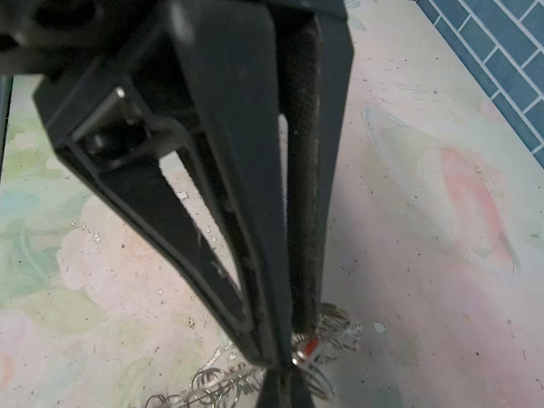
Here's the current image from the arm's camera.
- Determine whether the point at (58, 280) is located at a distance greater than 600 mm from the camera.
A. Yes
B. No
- B. No
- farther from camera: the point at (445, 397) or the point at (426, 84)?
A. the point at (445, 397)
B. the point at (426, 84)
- B. the point at (426, 84)
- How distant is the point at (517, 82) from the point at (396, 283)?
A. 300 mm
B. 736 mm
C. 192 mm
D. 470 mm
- D. 470 mm
